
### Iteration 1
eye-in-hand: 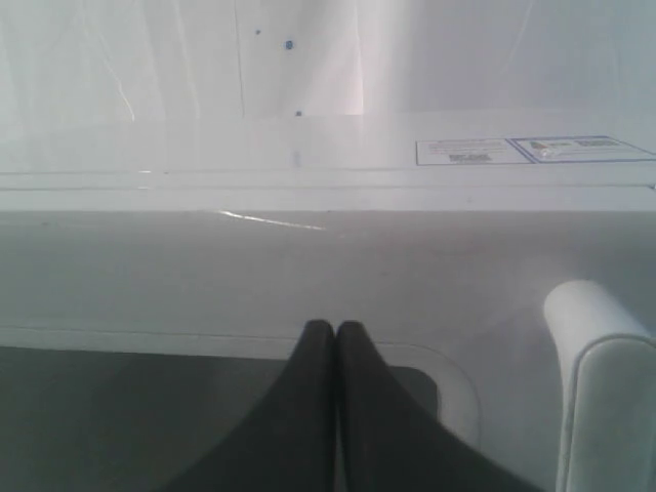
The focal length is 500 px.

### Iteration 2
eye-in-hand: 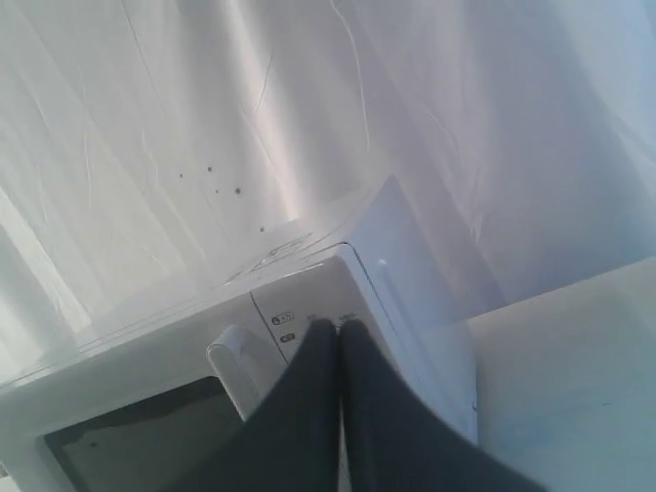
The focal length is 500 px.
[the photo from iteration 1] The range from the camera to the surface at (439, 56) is 55 cm.
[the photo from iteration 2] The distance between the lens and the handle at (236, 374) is 38 cm.
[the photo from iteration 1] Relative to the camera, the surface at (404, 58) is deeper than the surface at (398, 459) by 49 cm.
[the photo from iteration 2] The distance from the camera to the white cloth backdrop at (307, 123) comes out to 80 cm.
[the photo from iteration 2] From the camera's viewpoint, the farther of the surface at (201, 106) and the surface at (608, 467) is the surface at (201, 106).
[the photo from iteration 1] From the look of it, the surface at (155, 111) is 62 cm from the camera.
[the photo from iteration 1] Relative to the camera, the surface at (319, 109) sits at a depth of 59 cm.
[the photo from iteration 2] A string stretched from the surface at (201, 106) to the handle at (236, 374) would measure 57 cm.
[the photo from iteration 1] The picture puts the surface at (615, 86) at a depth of 54 cm.
